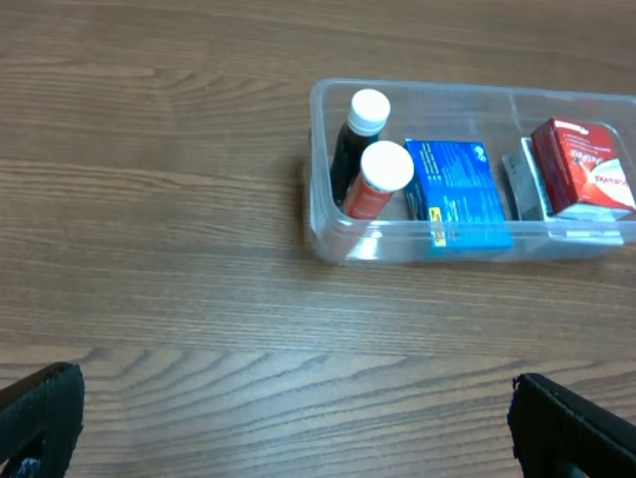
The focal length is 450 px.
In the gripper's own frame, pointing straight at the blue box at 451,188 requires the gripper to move down.
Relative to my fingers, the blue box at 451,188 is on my right.
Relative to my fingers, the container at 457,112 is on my right.
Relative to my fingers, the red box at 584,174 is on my right.
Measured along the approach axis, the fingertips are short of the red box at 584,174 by 294 mm.
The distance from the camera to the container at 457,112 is 398 mm.
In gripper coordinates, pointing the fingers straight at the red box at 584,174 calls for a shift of 248 mm right and 53 mm down.
